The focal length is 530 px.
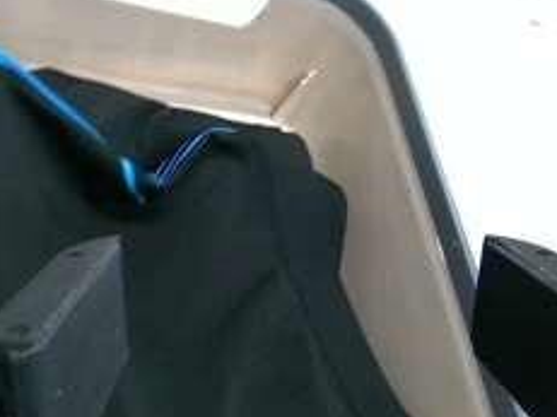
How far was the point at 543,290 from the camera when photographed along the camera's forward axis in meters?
0.083

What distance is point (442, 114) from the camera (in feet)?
1.332

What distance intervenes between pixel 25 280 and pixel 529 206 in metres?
0.365

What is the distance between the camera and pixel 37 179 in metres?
0.187

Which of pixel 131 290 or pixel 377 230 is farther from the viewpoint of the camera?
pixel 377 230

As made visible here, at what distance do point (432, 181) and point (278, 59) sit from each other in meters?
0.110

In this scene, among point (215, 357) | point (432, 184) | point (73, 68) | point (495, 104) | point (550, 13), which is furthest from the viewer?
point (550, 13)

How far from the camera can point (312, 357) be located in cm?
21.8

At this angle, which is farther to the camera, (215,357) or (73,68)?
(73,68)

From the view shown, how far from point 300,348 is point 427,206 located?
0.081m

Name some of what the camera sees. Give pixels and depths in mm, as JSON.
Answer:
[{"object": "garment", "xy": [208, 304], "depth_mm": 215}]

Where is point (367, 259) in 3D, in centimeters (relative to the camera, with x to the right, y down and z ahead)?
(4.3, 2.5, 25.3)

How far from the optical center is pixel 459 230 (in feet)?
0.701

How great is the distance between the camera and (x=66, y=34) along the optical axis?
235 mm

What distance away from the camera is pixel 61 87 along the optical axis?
229mm

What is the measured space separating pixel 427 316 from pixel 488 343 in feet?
0.412

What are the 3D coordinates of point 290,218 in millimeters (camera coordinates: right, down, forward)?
(6, 5, 244)

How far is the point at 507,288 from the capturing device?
9.2cm
